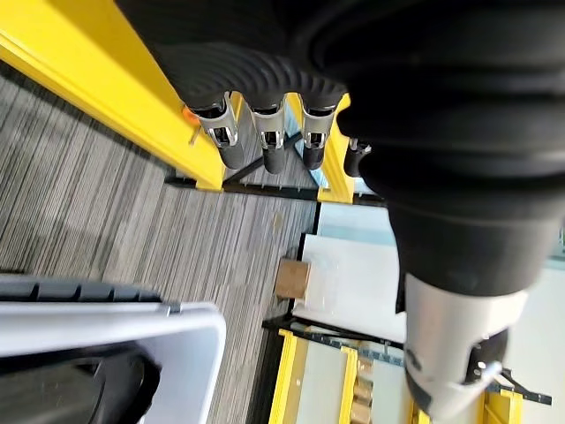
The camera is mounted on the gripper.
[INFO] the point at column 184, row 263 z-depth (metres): 0.903
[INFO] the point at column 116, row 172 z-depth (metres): 0.694
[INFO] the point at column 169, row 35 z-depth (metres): 0.066
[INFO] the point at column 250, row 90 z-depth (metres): 0.087
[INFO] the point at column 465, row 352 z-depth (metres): 0.071
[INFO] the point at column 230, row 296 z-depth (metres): 1.144
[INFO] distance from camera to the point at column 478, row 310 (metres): 0.065
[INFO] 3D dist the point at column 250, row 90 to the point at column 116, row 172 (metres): 0.743
